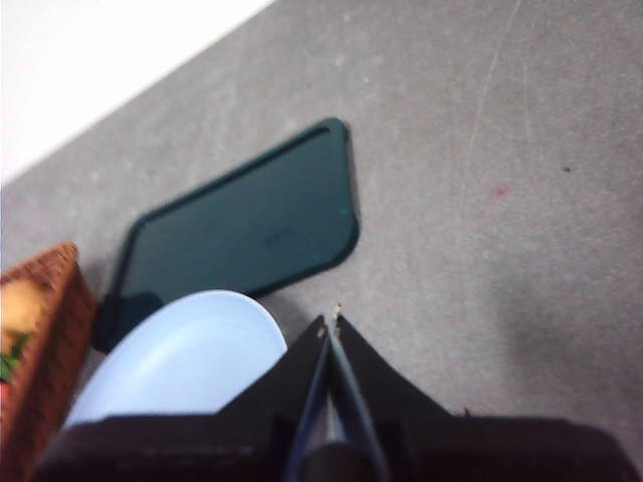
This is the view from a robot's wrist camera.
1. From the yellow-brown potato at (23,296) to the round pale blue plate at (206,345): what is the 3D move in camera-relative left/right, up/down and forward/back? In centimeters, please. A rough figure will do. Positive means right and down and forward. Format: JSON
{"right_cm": 18, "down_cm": 3, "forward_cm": -7}
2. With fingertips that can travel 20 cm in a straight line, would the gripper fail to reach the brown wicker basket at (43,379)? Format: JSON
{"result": true}
